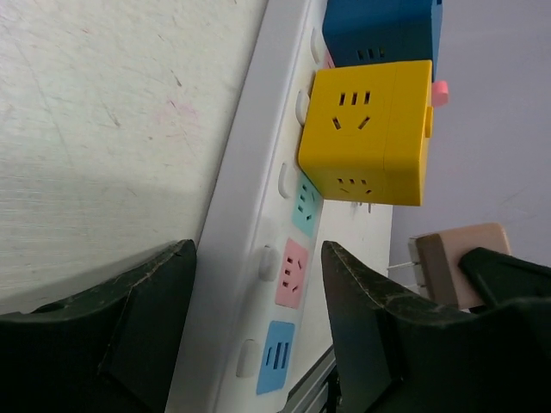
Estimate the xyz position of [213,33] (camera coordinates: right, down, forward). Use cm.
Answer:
(-2.6, -8.4, 16.0)

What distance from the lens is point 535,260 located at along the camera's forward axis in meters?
0.580

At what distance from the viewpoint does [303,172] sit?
7.21 inches

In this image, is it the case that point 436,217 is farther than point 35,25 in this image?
Yes

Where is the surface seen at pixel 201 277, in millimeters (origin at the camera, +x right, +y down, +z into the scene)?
(-30, 30, 150)

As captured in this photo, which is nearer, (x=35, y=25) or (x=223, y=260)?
(x=35, y=25)

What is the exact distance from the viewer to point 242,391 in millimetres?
142

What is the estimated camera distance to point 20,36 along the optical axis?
0.090 metres

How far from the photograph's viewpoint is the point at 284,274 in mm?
171

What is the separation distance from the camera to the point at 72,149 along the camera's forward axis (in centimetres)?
10.5

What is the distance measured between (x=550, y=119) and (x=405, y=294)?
68.4 cm

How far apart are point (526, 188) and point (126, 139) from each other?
68.4cm

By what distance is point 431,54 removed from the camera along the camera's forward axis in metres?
0.193

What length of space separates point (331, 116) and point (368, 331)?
12.2 cm

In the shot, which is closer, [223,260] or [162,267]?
[162,267]

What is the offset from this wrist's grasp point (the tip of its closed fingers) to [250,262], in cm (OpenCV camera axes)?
(-0.2, 0.6, -0.5)

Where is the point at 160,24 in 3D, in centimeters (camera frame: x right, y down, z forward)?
(-4.3, -7.3, 13.1)

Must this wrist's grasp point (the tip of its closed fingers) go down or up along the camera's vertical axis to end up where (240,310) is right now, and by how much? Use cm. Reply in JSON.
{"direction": "down", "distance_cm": 2.5}

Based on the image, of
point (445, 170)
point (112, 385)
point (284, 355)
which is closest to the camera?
point (112, 385)

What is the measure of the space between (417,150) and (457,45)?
0.637 meters

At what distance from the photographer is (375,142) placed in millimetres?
157

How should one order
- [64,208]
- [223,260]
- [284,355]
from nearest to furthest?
[64,208]
[223,260]
[284,355]

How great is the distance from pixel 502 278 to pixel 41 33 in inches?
8.22

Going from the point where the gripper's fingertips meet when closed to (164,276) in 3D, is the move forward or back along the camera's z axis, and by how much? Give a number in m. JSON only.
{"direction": "back", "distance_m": 0.040}

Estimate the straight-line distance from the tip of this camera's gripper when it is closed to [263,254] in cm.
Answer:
0.6

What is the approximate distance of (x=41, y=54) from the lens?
9.5 cm

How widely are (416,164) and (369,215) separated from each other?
0.347 meters
